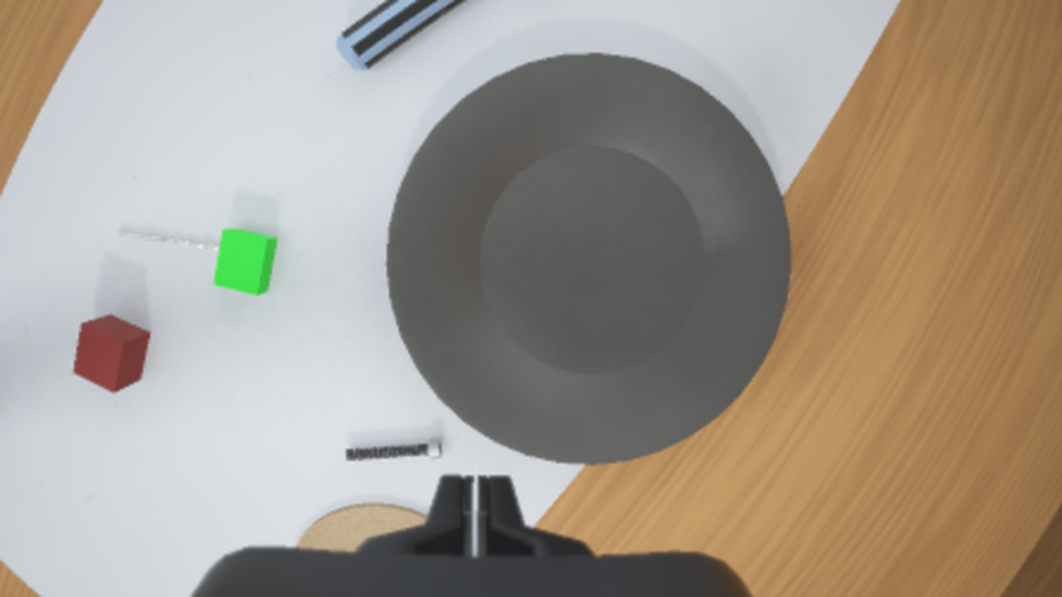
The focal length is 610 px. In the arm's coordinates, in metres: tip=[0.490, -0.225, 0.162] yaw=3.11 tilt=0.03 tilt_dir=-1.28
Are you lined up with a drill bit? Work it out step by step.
Drill bit: at (170, 239)
Where the gripper would land: (479, 386)
Gap right in the picture ≈ -0.141 m
Gap up in the picture ≈ 0.061 m
Picture right, in the arm's axes = (cos(yaw), sin(yaw)) = (cos(3.11), sin(3.11)) = (-1.000, 0.032)
Picture up, in the arm's axes = (-sin(yaw), cos(yaw)) = (-0.032, -1.000)
Move = gap right × picture right + gap up × picture up = -0.141 × (-1.000, 0.032) + 0.061 × (-0.032, -1.000) = (0.139, -0.066) m
New position = tip + move = (0.490, -0.225) + (0.139, -0.066) = (0.629, -0.291) m
Length of the move = √(0.139² + (-0.066)²) = 0.154 m
Lined up (within 0.02 m)? 0.154 ≥ 0.02, so no
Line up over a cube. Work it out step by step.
Cube: at (110, 352)
Where the gripper would land: (479, 386)
Gap right in the picture ≈ -0.163 m
Gap up in the picture ≈ 0.013 m
Picture right, in the arm's axes = (cos(yaw), sin(yaw)) = (cos(3.11), sin(3.11)) = (-1.000, 0.032)
Picture up, in the arm's axes = (-sin(yaw), cos(yaw)) = (-0.032, -1.000)
Move = gap right × picture right + gap up × picture up = -0.163 × (-1.000, 0.032) + 0.013 × (-0.032, -1.000) = (0.163, -0.018) m
New position = tip + move = (0.490, -0.225) + (0.163, -0.018) = (0.653, -0.243) m
Length of the move = √(0.163² + (-0.018)²) = 0.164 m
Lined up before the move (within 0.02 m)? 0.164 ≥ 0.02, so no
